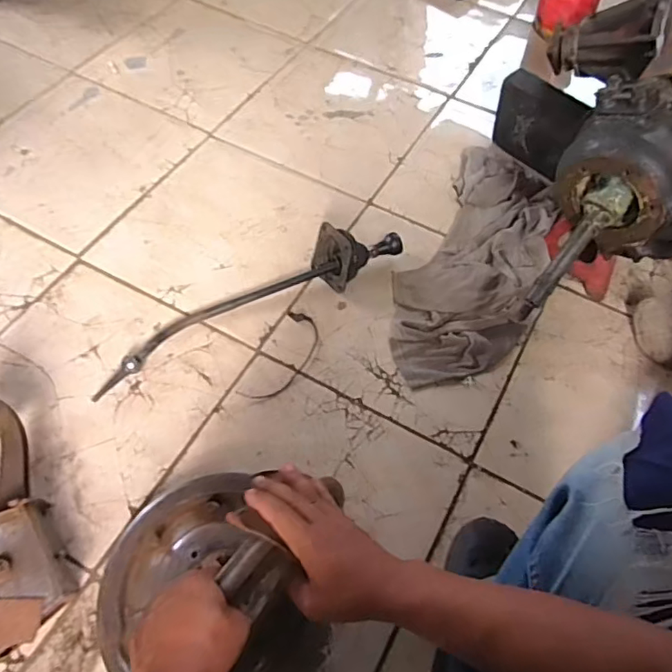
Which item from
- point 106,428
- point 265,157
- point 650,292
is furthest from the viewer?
point 265,157

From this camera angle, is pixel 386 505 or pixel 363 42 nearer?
pixel 386 505

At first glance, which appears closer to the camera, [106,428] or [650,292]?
[106,428]

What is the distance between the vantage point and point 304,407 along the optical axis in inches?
34.68

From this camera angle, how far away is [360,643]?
69.0cm

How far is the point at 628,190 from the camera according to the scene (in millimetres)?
684

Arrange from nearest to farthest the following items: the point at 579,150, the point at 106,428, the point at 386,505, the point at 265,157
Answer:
the point at 579,150, the point at 386,505, the point at 106,428, the point at 265,157

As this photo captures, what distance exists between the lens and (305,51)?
134.9 centimetres

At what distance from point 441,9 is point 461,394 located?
44.21 inches

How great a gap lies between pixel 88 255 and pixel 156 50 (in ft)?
1.975

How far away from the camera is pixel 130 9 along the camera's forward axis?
140.4 cm

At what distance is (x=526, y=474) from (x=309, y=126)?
0.864m

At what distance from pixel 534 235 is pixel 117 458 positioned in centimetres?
80.5

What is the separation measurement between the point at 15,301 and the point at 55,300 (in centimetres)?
6.7

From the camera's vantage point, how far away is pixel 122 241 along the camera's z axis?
1056mm

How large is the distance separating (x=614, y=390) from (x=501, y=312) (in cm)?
22.7

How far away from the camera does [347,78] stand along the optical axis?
4.302ft

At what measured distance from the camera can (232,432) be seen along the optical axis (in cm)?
86.3

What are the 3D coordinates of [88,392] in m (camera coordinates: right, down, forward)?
(-0.395, 0.092, 0.902)

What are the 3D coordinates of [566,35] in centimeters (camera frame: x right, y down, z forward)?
(43.7, -56.6, 99.1)

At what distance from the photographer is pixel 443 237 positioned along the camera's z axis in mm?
1056

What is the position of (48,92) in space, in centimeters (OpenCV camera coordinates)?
(-63.0, -53.6, 125.3)

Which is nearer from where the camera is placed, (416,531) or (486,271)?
(416,531)
